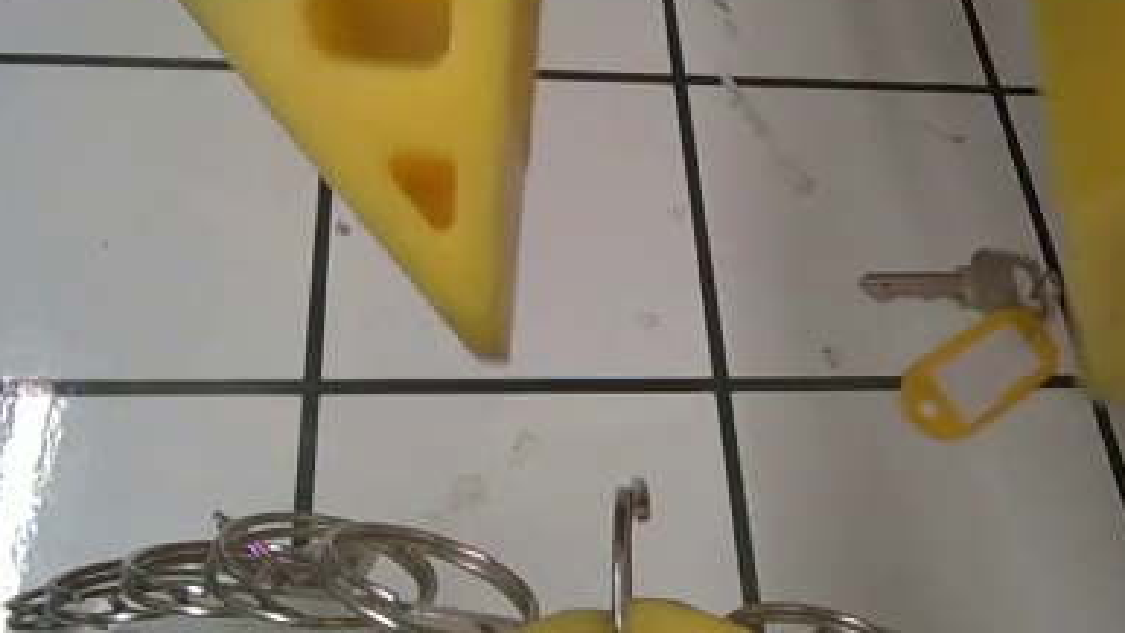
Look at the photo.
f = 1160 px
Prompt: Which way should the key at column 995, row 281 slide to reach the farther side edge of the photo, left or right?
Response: left

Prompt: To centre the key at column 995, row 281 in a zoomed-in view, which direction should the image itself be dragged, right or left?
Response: left

